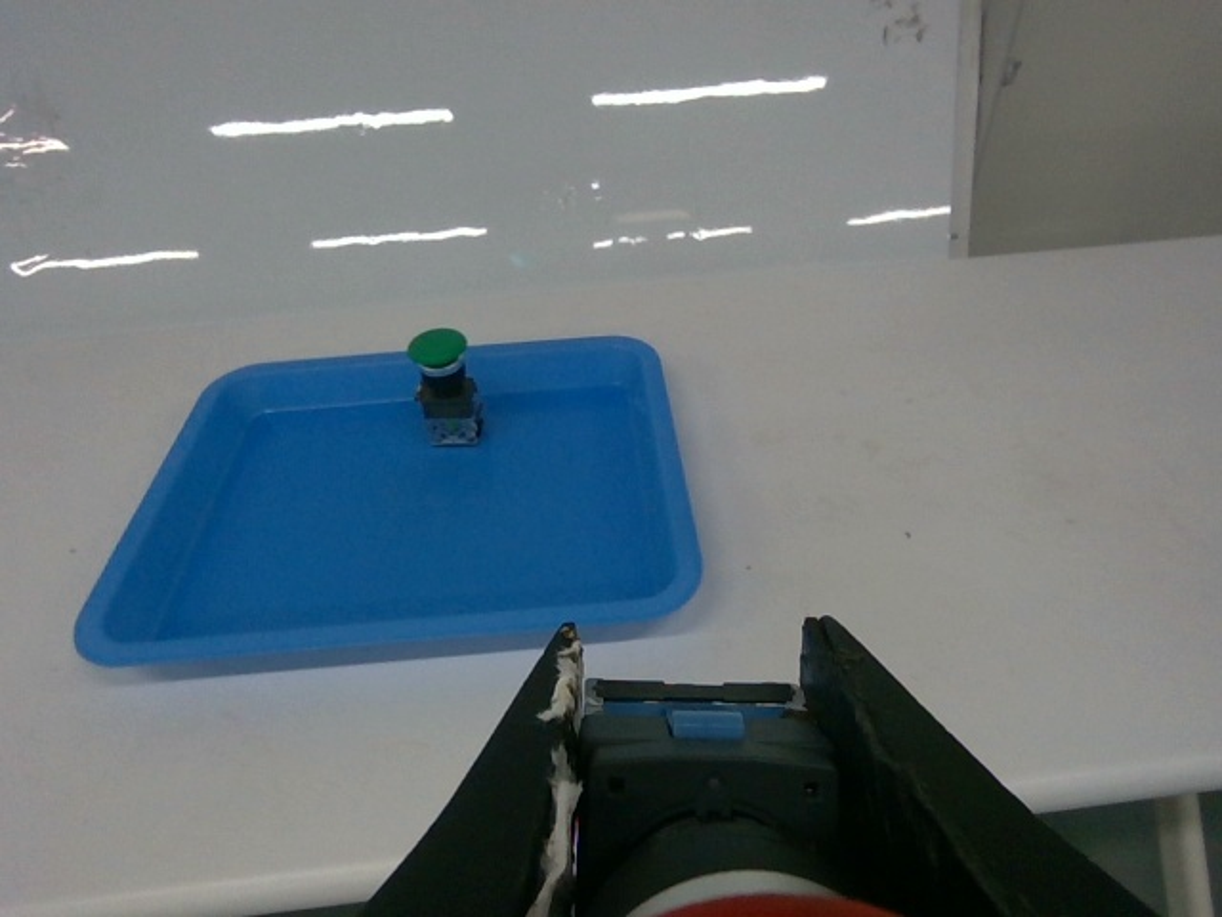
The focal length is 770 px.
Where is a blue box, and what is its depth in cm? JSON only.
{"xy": [390, 602], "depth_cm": 44.1}
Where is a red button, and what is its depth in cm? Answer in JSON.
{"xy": [711, 776], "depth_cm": 8.1}
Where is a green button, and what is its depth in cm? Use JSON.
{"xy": [442, 375], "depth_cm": 49.6}
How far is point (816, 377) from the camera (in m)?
0.594
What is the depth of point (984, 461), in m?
0.519
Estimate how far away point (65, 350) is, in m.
0.671
